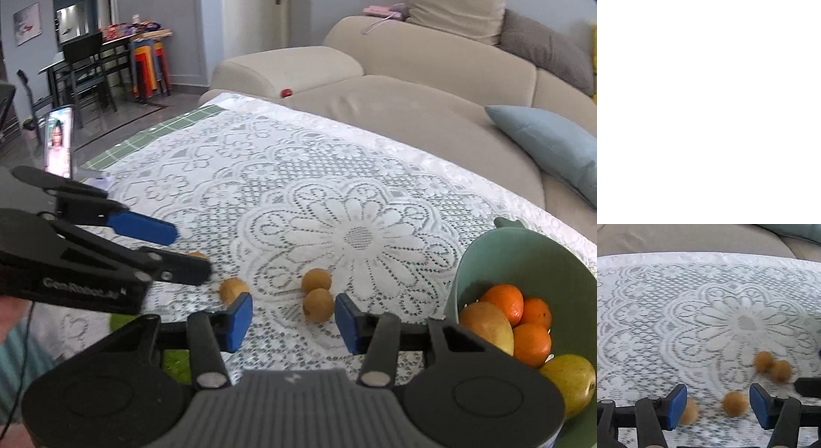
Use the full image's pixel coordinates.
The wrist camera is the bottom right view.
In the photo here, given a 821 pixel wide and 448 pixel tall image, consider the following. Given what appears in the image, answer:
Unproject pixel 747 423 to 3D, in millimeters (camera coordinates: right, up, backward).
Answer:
(38, -89, -206)

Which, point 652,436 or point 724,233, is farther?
point 724,233

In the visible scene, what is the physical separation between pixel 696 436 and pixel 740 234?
0.632 metres

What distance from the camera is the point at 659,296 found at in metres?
0.357

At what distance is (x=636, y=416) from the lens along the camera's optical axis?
0.091 metres

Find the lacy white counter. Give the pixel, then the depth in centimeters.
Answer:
(630,323), 30.0 centimeters

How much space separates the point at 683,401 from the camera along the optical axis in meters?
0.138

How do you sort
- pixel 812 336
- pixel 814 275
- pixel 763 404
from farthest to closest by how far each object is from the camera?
pixel 814 275, pixel 812 336, pixel 763 404

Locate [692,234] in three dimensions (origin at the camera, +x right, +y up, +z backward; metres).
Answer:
(-0.051, 0.309, -0.606)

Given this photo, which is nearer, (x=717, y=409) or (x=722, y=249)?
(x=717, y=409)

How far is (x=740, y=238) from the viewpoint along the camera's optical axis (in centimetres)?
61.6

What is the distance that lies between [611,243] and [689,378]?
1.745 feet

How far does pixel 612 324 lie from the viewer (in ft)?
0.975

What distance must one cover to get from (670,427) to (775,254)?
598mm

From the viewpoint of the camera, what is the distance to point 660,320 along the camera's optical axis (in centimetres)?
31.0

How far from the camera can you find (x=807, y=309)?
1.195 feet

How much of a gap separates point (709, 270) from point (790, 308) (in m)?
0.184

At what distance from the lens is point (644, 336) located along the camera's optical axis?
0.936ft
